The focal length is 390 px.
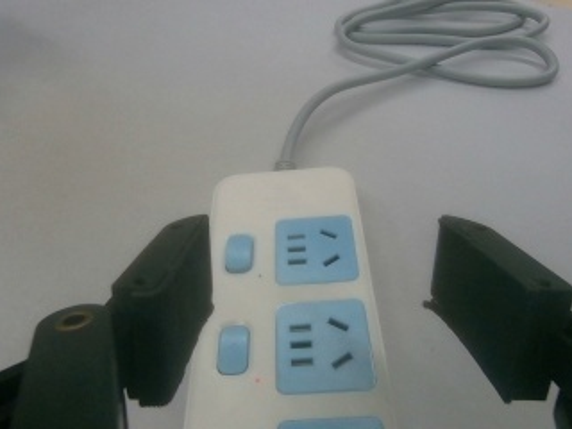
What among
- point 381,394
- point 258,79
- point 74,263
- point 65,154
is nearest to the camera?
point 381,394

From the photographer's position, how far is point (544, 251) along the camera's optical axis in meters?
0.189

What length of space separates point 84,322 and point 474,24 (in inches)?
14.94

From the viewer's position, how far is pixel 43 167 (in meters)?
0.259

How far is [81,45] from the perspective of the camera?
35.3 cm

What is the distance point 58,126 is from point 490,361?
0.310 meters

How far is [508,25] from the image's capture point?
0.318 meters

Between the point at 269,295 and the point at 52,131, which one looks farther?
the point at 52,131

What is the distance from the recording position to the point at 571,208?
0.204 m

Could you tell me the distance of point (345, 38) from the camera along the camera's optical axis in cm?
31.8

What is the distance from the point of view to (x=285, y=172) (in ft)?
0.653

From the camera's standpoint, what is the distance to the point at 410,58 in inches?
11.67

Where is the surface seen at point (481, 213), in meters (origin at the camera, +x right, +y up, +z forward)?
(0.104, 0.000, 0.206)

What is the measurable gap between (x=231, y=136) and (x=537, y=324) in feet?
0.728

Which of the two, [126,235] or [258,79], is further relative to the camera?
[258,79]

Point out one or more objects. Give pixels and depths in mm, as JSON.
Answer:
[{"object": "white power strip", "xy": [295, 295], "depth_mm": 154}]

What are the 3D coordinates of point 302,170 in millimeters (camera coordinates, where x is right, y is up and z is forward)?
(9, 22, 199)

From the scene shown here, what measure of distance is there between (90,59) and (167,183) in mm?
180
